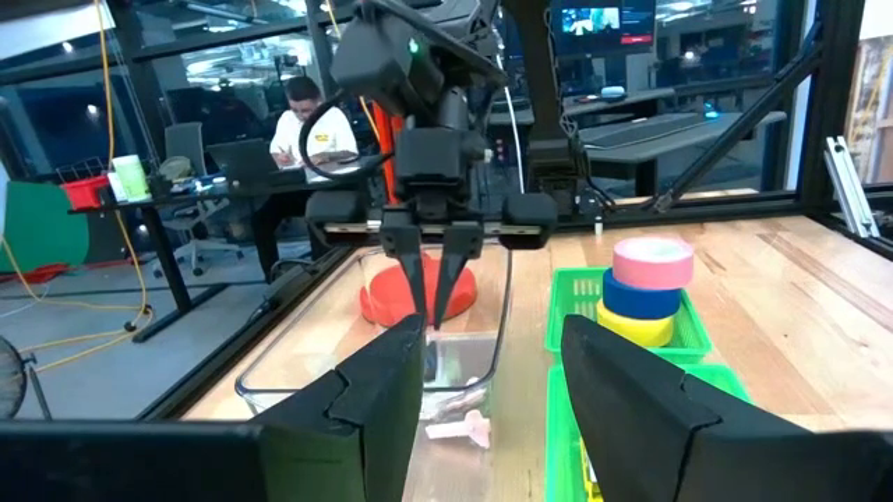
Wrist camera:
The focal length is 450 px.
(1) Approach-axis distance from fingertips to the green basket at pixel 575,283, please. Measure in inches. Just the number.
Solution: 13.2
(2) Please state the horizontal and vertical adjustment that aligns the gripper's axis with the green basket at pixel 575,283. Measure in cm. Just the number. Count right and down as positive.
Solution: [11.8, 13.2]
